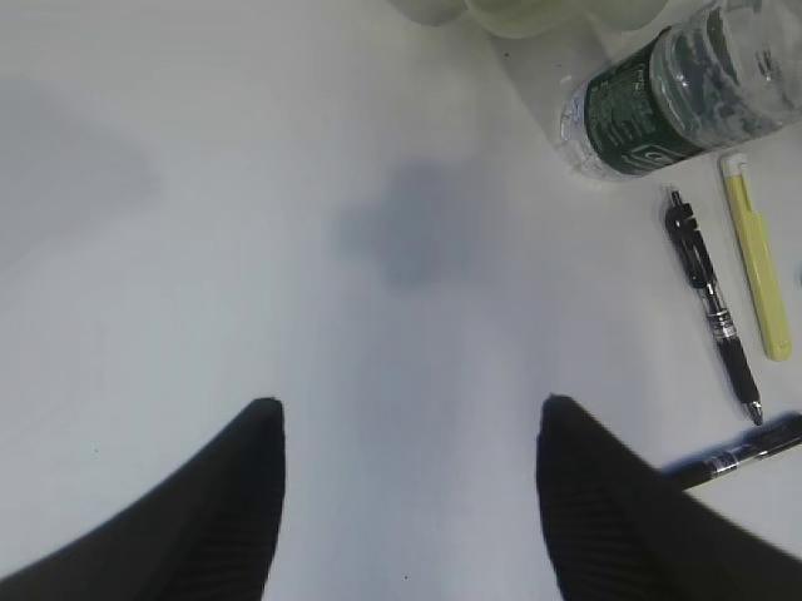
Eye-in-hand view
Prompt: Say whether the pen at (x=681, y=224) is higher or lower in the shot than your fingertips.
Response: Higher

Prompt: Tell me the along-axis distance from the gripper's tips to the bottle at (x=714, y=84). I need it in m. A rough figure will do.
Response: 0.15m

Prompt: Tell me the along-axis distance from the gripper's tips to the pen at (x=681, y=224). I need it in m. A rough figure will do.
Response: 0.24m

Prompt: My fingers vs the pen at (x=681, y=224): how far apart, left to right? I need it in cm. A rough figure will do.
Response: Right by 16cm

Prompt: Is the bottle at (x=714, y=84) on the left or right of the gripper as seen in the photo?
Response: Right

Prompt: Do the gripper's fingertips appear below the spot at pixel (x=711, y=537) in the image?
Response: No

